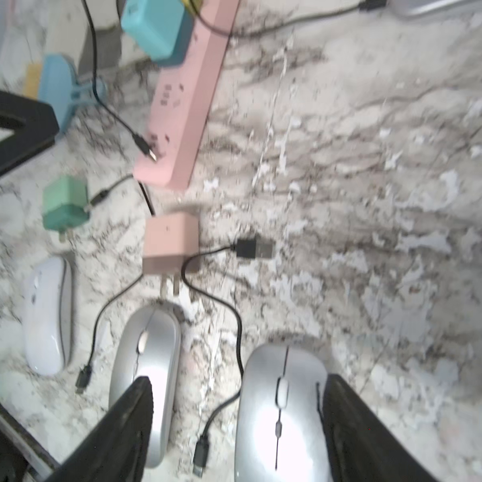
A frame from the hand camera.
width (the white mouse located at (x=47, y=288))	2.0 inches
front-most of the white mouse located at (x=47, y=288), the teal plug block located at (x=152, y=19)	The teal plug block
